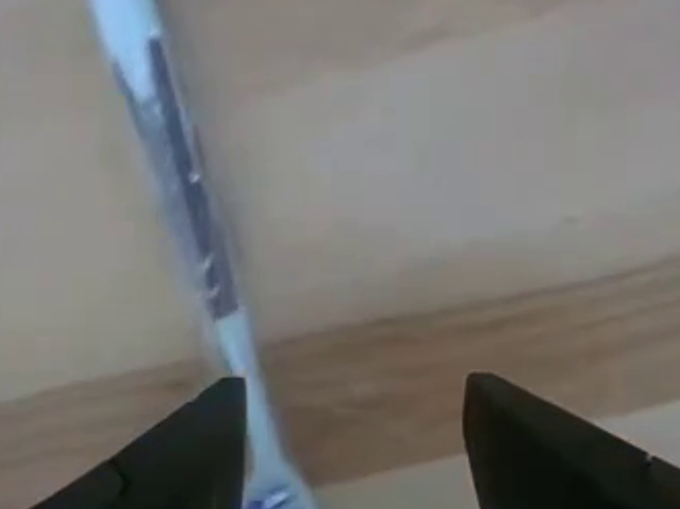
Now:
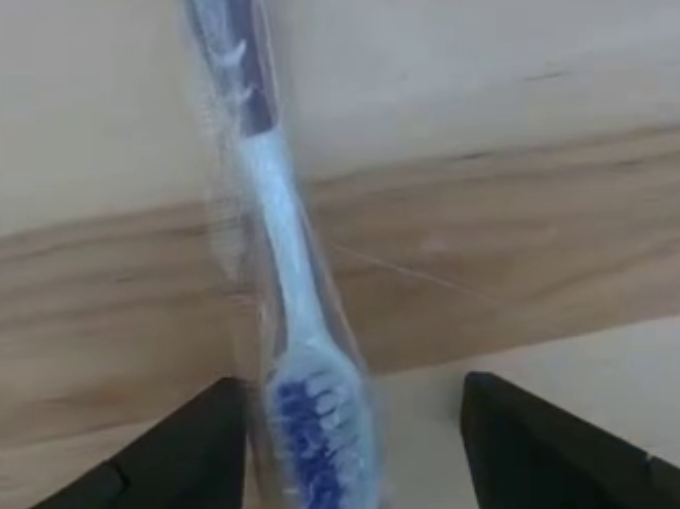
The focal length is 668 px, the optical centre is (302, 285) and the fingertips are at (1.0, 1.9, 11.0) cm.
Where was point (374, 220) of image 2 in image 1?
[312, 373]
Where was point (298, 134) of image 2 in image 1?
[253, 314]
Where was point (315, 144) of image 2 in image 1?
[271, 317]
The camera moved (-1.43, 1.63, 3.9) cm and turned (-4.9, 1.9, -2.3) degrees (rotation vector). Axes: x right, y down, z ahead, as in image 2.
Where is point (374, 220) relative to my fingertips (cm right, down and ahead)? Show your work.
In image 1: (312, 373)
Lens distortion: small
With the camera's turn undone = (312, 373) rotated by (4.9, -1.9, 2.3) degrees = (287, 315)
Parallax in y = 315 - 220 = 95 px
Pixels from centre = 315 - 285 = 30 px
Depth = (focal length * move down - pixels from centre * move ahead) / parallax = (668 * 1.63 - 30 * 3.9) / 95 = (1088.84 - 117) / 95 = 971.84 / 95 = 10.2 cm
Right of the camera = (x - centre x) * depth / focal length = (374 - 302) * 10.2 / 668 = 1.1 cm
Down from the camera = (y - centre y) * depth / focal length = (220 - 285) * 10.2 / 668 = -1.0 cm
From the fingertips = (right, down, depth) - fingertips = (1.1, -1.0, 10.2) - (1.0, 1.9, 11.0) = (0.1, -2.9, -0.8) cm
Is that point where the fingertips would close? no
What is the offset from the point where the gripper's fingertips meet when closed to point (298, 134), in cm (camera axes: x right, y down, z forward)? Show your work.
In image 1: (253, 314)
Lens distortion: small
With the camera's turn undone = (253, 314) rotated by (4.9, -1.9, 2.3) degrees = (231, 254)
Parallax in y = 254 - 134 = 120 px
Pixels from centre = 254 - 285 = -31 px
Depth = (focal length * move down - pixels from centre * move ahead) / parallax = (668 * 1.63 - (-31) * 3.9) / 120 = (1088.84 - (-120.9)) / 120 = 1209.74 / 120 = 10.1 cm
Right of the camera = (x - centre x) * depth / focal length = (298 - 302) * 10.1 / 668 = -0.1 cm
Down from the camera = (y - centre y) * depth / focal length = (134 - 285) * 10.1 / 668 = -2.3 cm
From the fingertips = (right, down, depth) - fingertips = (-0.1, -2.3, 10.1) - (1.0, 1.9, 11.0) = (-1.1, -4.2, -0.9) cm
Is that point where the fingertips would close? no
